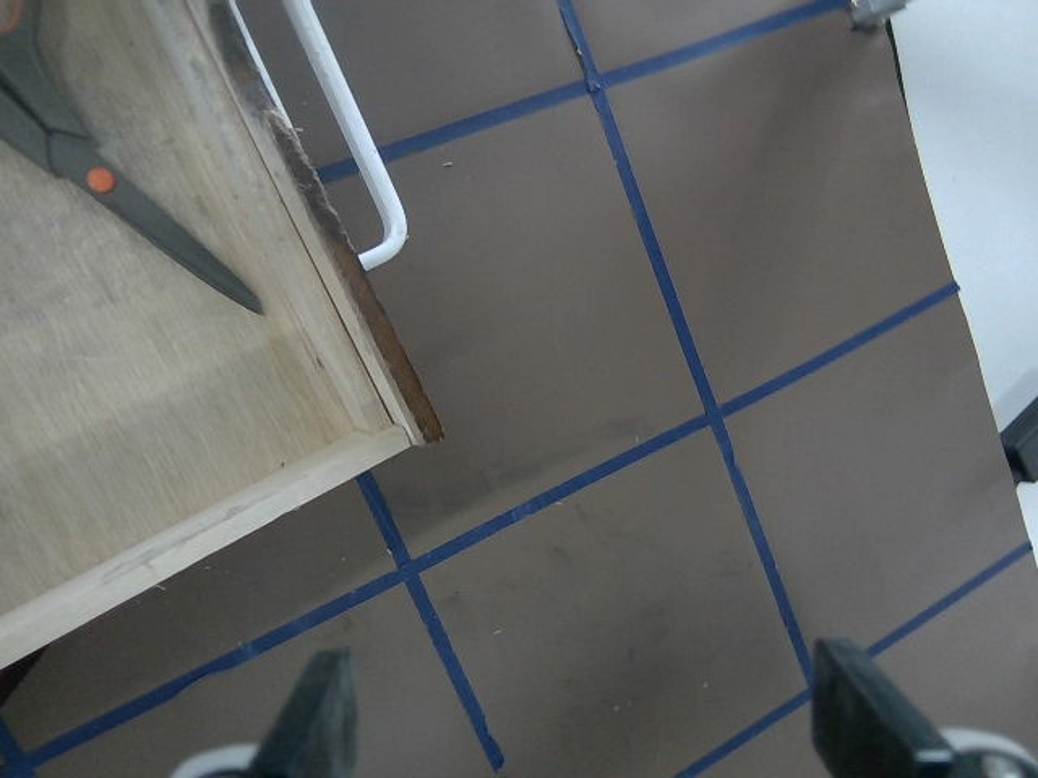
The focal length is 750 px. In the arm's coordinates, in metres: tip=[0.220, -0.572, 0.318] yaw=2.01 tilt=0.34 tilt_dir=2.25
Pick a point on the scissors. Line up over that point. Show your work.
Scissors: pixel (41, 125)
Spot straight below the gripper: (377, 474)
Error right in the image ≈ -0.144 m
Error up in the image ≈ 0.163 m
Image right, in the arm's axes = (cos(yaw), sin(yaw)) = (cos(2.01), sin(2.01)) = (-0.425, 0.905)
Image up, in the arm's axes = (-sin(yaw), cos(yaw)) = (-0.905, -0.425)
Move = error right · image right + error up · image up = -0.144 · (-0.425, 0.905) + 0.163 · (-0.905, -0.425) = (-0.086, -0.200) m
Goal = tip + move = (0.220, -0.572) + (-0.086, -0.200) = (0.134, -0.772) m
Distance to move = √((-0.086)² + (-0.200)²) = 0.218 m
Lined up before the move (within 0.02 m)? 0.218 ≥ 0.02, so no
